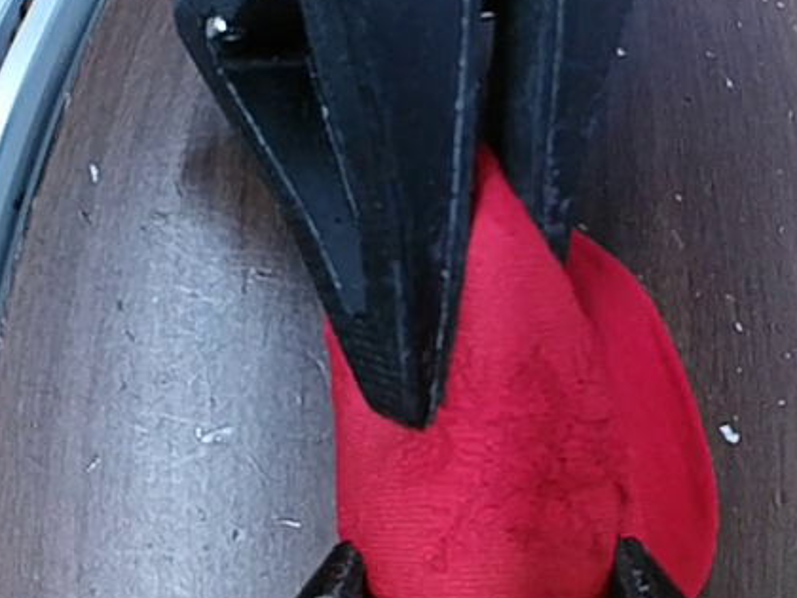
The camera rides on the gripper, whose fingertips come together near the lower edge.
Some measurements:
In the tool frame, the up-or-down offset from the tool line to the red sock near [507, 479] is 3.0 centimetres up.
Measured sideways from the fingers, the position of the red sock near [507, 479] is 0.2 centimetres right.
